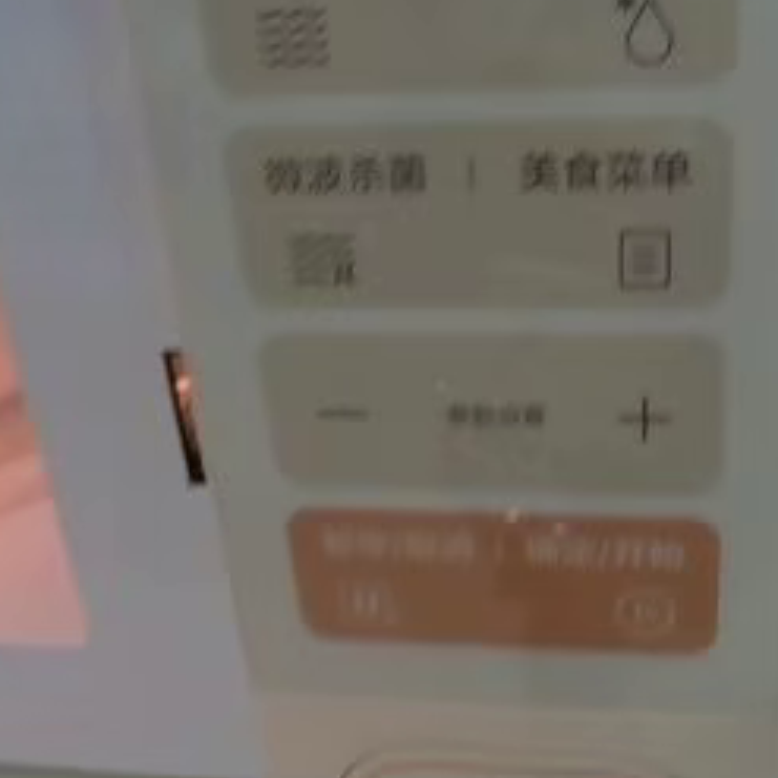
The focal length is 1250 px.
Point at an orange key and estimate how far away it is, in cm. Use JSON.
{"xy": [505, 584], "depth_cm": 17.1}
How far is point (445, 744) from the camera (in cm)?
18.9
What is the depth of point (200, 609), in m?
0.183
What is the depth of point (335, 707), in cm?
18.8
